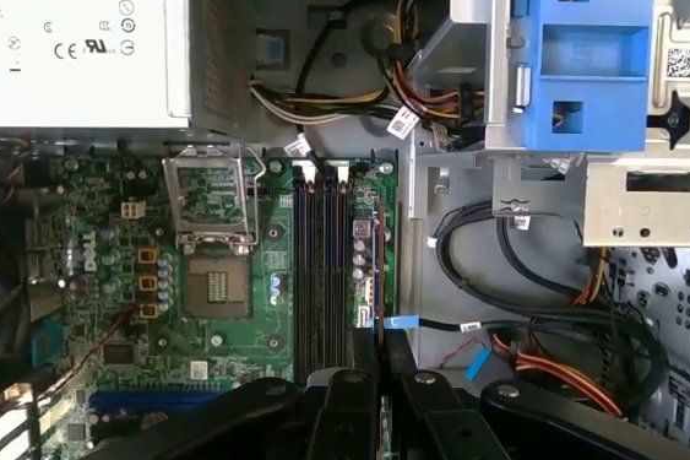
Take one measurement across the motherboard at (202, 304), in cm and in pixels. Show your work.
Physical size ~ 23.2 cm
Endpoints: (47, 313), (395, 294)
Apparent size = sqrt((395 - 47)**2 + (313 - 294)**2) = 349 px
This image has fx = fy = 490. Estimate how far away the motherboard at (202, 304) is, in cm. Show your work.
Depth = focal length * physical size / apparent size = 490 * 23.2 / 349 = 32.6 cm
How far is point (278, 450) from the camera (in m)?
0.105
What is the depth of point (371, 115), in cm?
31.5
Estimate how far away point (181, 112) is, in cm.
17.1
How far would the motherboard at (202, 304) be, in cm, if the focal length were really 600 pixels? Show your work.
Depth = focal length * physical size / apparent size = 600 * 23.2 / 349 = 39.9 cm
